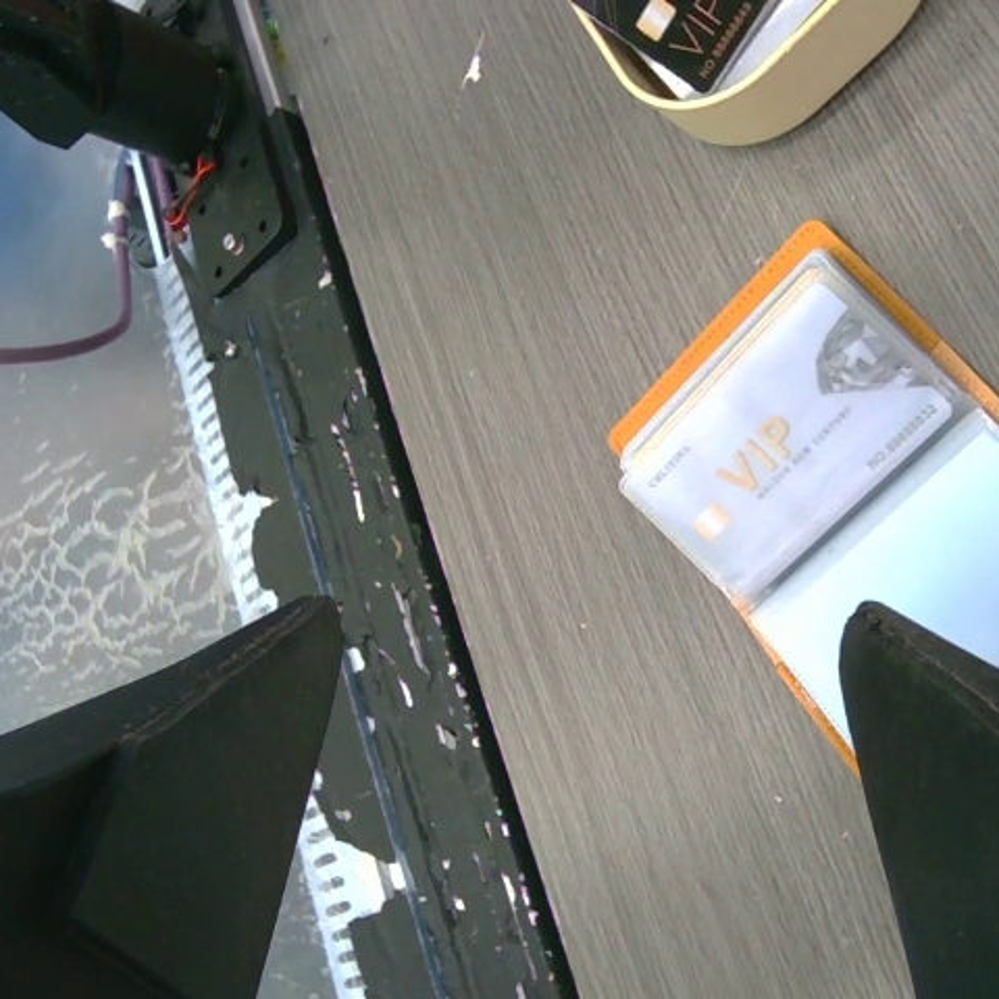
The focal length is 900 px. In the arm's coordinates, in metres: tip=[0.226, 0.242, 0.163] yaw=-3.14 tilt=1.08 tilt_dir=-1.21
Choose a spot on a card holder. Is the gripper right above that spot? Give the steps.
Card holder: pixel (841, 473)
Going straight down, the gripper lands at: (859, 609)
Offset right in the image ~ 0.001 m
Offset up in the image ~ 0.040 m
Image right, in the arm's axes = (cos(yaw), sin(yaw)) = (cos(-3.14), sin(-3.14)) = (-1.000, -0.002)
Image up, in the arm's axes = (-sin(yaw), cos(yaw)) = (0.002, -1.000)
Move = offset right * image right + offset up * image up = 0.001 * (-1.000, -0.002) + 0.040 * (0.002, -1.000) = (-0.001, -0.040) m
New position = tip + move = (0.226, 0.242) + (-0.001, -0.040) = (0.225, 0.202) m
Distance to move = sqrt((-0.001)**2 + (-0.040)**2) = 0.040 m
Lined up (within 0.02 m)? 0.040 >= 0.02, so no
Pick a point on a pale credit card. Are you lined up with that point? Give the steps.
Pale credit card: pixel (816, 406)
Going straight down, the gripper lands at: (859, 609)
Offset right in the image ~ -0.004 m
Offset up in the image ~ 0.059 m
Image right, in the arm's axes = (cos(yaw), sin(yaw)) = (cos(-3.14), sin(-3.14)) = (-1.000, -0.002)
Image up, in the arm's axes = (-sin(yaw), cos(yaw)) = (0.002, -1.000)
Move = offset right * image right + offset up * image up = -0.004 * (-1.000, -0.002) + 0.059 * (0.002, -1.000) = (0.004, -0.059) m
New position = tip + move = (0.226, 0.242) + (0.004, -0.059) = (0.230, 0.183) m
Distance to move = sqrt(0.004**2 + (-0.059)**2) = 0.059 m
Lined up (within 0.02 m)? 0.059 >= 0.02, so no
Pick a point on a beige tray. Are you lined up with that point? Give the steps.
Beige tray: pixel (750, 113)
Going straight down, the gripper lands at: (859, 609)
Offset right in the image ~ -0.020 m
Offset up in the image ~ 0.150 m
Image right, in the arm's axes = (cos(yaw), sin(yaw)) = (cos(-3.14), sin(-3.14)) = (-1.000, -0.002)
Image up, in the arm's axes = (-sin(yaw), cos(yaw)) = (0.002, -1.000)
Move = offset right * image right + offset up * image up = -0.020 * (-1.000, -0.002) + 0.150 * (0.002, -1.000) = (0.020, -0.150) m
New position = tip + move = (0.226, 0.242) + (0.020, -0.150) = (0.246, 0.092) m
Distance to move = sqrt(0.020**2 + (-0.150)**2) = 0.151 m
Lined up (within 0.02 m)? 0.151 >= 0.02, so no
